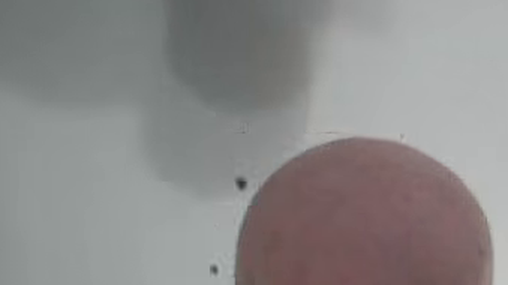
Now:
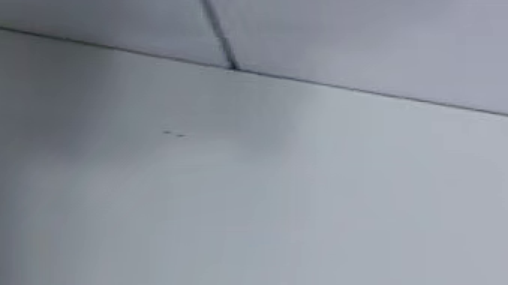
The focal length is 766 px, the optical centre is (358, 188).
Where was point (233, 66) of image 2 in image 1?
out of view
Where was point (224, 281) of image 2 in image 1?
out of view
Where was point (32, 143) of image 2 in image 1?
out of view
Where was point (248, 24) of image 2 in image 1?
out of view
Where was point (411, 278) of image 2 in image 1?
out of view
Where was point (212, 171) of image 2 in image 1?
out of view
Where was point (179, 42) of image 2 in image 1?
out of view
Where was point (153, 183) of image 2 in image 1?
out of view
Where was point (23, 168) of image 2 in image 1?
out of view
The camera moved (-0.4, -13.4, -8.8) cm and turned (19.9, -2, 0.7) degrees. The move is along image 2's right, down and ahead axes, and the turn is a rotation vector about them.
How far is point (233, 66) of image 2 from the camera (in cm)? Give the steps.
Same point in image 1: out of view, so can't triangulate
Depth by eye ≈ 35.5 cm
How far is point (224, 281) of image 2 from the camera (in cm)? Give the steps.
Same point in image 1: out of view, so can't triangulate
Depth by eye ≈ 34.0 cm
